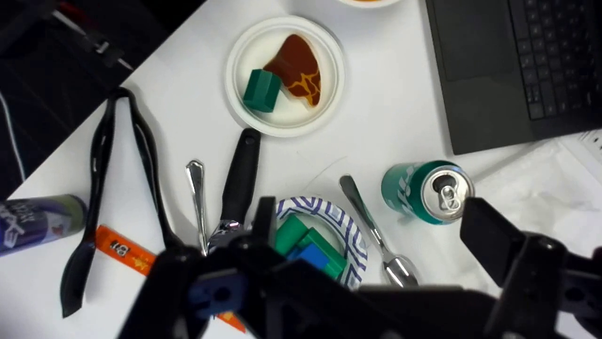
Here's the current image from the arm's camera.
1. Any idea how far the dark green block at pixel [262, 90] is from the spot at [327, 93]? Give it in inches. Round it. Reply in plain English.
Just about 3 inches.
2. Which is closer to the camera if you compare the green can at pixel [425, 191] and the plate at pixel [291, 118]? Reply in plain English.
The green can.
3. How far off is the white bowl at pixel [356, 245] from whoever took this picture? Give it in inches. Round it. Reply in plain English.
16 inches.
4. What's the range from the camera to the red-brown steak at pixel [295, 59]? Give it in inches. Round it. Reply in plain English.
About 17 inches from the camera.
